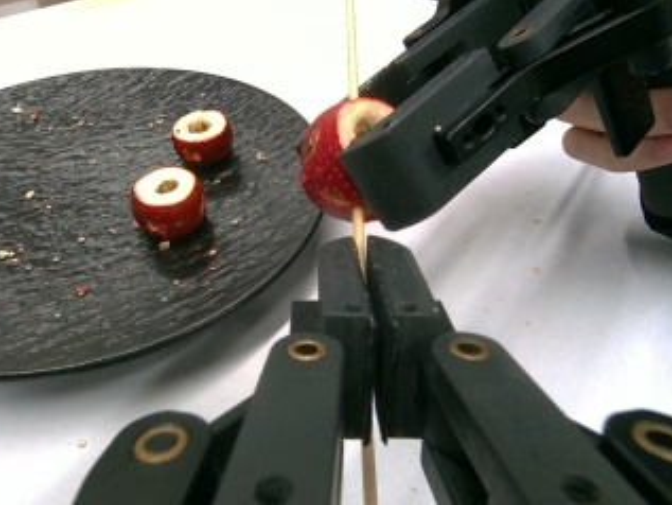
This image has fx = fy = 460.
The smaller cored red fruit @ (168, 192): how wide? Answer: About 0.028m.
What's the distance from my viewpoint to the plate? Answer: It's 0.171m away.
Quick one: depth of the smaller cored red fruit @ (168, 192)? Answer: 0.197m.
